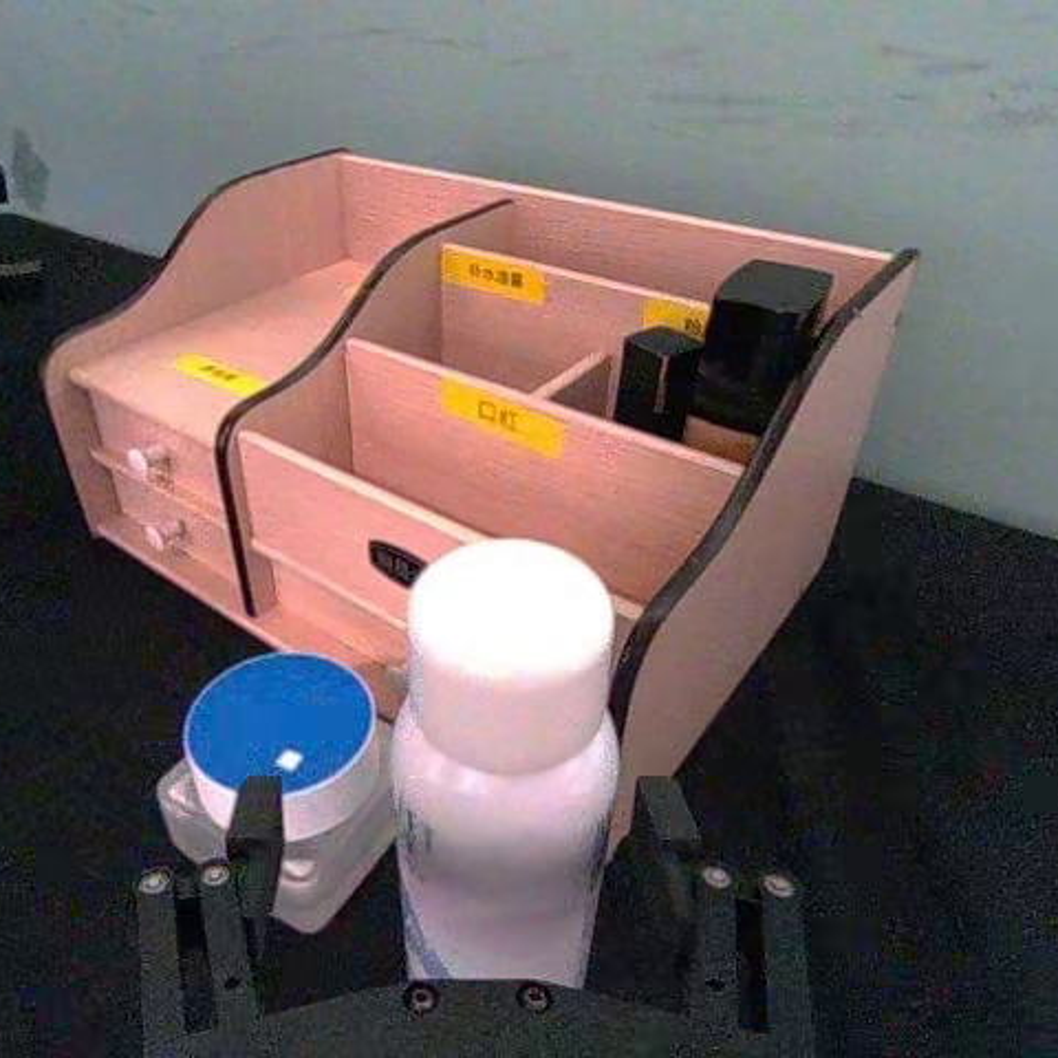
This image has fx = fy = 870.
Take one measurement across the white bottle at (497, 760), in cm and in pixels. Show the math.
Physical size ≈ 4.2 cm
Edges: (392, 754), (617, 767)
Size in pixels = sqrt((617 - 392)^2 + (767 - 754)^2) = 225 px
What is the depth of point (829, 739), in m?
0.298
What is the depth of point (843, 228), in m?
0.393
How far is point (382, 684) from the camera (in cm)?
32.2
